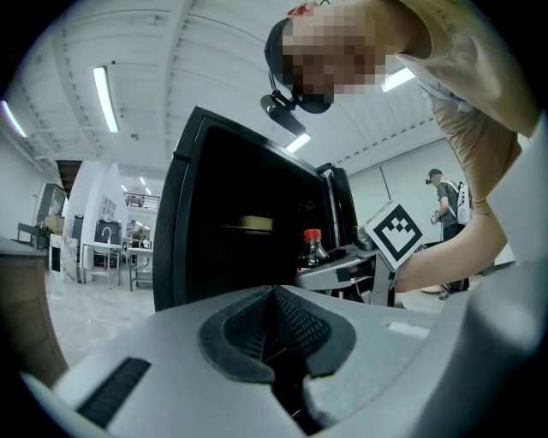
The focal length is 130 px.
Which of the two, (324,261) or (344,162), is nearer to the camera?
(324,261)

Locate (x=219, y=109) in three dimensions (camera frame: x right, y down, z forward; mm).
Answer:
(-842, -1756, 1585)

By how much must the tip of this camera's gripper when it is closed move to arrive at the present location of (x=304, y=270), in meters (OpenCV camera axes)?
(0.043, 0.030, 0.087)

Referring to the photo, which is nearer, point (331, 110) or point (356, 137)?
point (331, 110)

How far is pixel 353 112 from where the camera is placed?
62.90 inches

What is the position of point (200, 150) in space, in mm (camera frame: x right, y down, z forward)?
(-99, -94, 151)

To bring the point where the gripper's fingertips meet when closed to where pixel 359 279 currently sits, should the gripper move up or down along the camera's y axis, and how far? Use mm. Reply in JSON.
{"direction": "down", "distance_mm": 31}

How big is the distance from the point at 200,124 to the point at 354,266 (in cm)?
30.8

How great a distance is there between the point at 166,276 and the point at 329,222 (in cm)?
35.1

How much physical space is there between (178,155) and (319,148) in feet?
10.135

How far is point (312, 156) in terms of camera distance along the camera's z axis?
2.862 m

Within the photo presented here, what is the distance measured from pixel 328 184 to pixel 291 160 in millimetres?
155

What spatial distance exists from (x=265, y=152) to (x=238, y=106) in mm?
2181

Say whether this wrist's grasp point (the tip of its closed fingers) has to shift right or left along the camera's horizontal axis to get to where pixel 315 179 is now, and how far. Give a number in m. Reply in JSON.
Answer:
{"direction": "right", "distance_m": 0.113}

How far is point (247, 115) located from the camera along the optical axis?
176.3 centimetres

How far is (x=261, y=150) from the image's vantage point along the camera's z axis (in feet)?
0.771

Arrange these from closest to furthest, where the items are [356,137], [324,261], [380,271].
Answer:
[380,271]
[324,261]
[356,137]

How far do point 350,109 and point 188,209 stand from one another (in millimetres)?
2698

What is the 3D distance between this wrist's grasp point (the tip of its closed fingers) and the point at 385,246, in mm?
139

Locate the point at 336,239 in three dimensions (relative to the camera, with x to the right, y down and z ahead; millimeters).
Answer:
(174, 55, 326)

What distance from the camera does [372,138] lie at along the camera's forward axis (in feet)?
6.785

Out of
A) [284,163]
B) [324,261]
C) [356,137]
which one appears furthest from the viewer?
[356,137]

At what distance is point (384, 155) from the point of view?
218.1 centimetres

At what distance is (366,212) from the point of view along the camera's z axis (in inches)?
104.76

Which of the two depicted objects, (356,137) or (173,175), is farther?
(356,137)

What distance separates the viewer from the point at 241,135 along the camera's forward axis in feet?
0.660

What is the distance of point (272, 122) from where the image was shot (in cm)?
194.6
